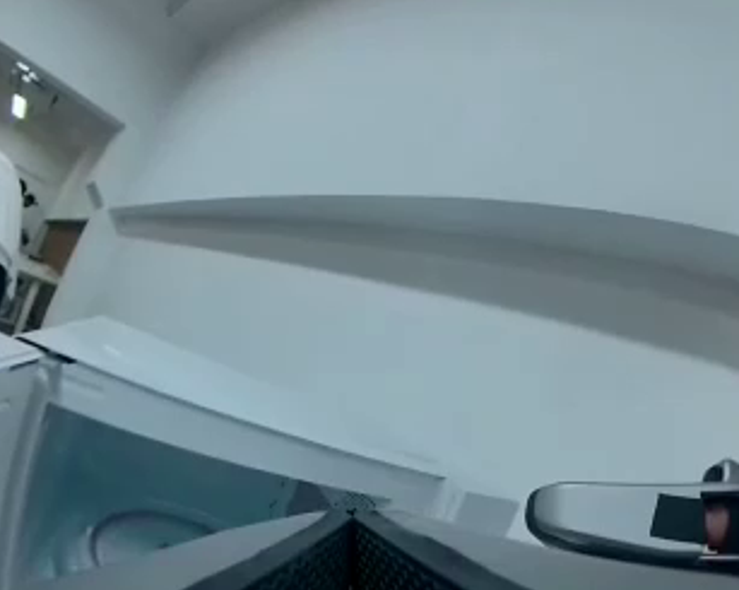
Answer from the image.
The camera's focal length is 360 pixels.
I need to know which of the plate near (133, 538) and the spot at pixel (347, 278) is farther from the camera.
The spot at pixel (347, 278)
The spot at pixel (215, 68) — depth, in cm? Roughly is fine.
209 cm
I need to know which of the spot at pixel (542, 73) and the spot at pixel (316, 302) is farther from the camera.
The spot at pixel (316, 302)
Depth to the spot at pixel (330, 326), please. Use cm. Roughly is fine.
90 cm
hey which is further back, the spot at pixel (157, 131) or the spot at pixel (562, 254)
The spot at pixel (157, 131)
